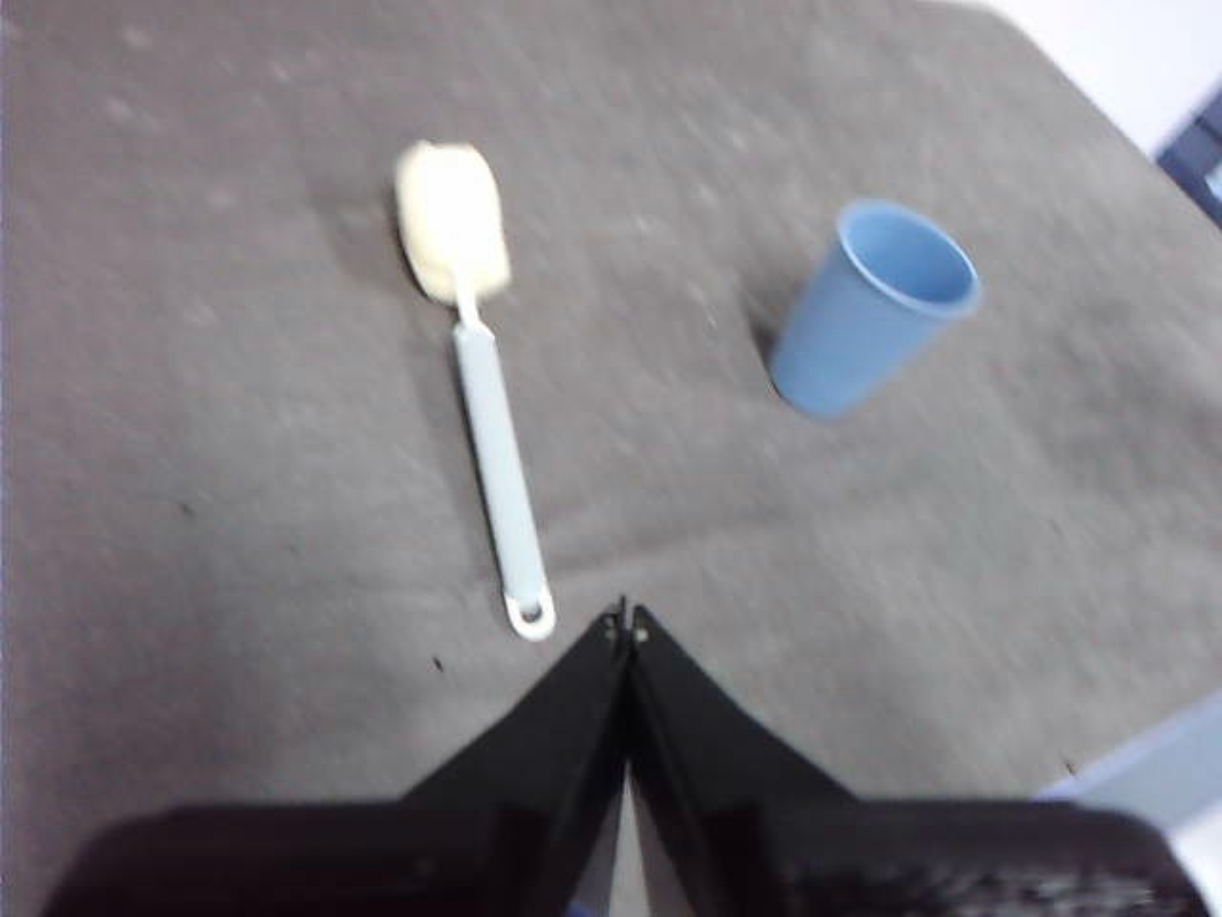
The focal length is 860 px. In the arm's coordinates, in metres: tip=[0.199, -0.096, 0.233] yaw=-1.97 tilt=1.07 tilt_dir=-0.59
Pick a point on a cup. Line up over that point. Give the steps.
Cup: pixel (869, 312)
Where the gripper would land: below the image
Error right in the image ~ 0.172 m
Error up in the image ~ 0.269 m
Image right, in the arm's axes = (cos(yaw), sin(yaw)) = (cos(-1.97), sin(-1.97)) = (-0.389, -0.921)
Image up, in the arm's axes = (-sin(yaw), cos(yaw)) = (0.921, -0.389)
Move = error right * image right + error up * image up = 0.172 * (-0.389, -0.921) + 0.269 * (0.921, -0.389) = (0.181, -0.263) m
New position = tip + move = (0.199, -0.096) + (0.181, -0.263) = (0.380, -0.359) m
Length of the move = sqrt(0.181**2 + (-0.263)**2) = 0.319 m
Already lined up (within 0.02 m)? 0.319 >= 0.02, so no
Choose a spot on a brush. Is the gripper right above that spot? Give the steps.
Brush: pixel (487, 409)
Where the gripper would land: below the image
Error right in the image ~ -0.003 m
Error up in the image ~ 0.217 m
Image right, in the arm's axes = (cos(yaw), sin(yaw)) = (cos(-1.97), sin(-1.97)) = (-0.389, -0.921)
Image up, in the arm's axes = (-sin(yaw), cos(yaw)) = (0.921, -0.389)
Move = error right * image right + error up * image up = -0.003 * (-0.389, -0.921) + 0.217 * (0.921, -0.389) = (0.201, -0.082) m
New position = tip + move = (0.199, -0.096) + (0.201, -0.082) = (0.400, -0.178) m
Length of the move = sqrt(0.201**2 + (-0.082)**2) = 0.217 m
Lined up (within 0.02 m)? 0.217 >= 0.02, so no
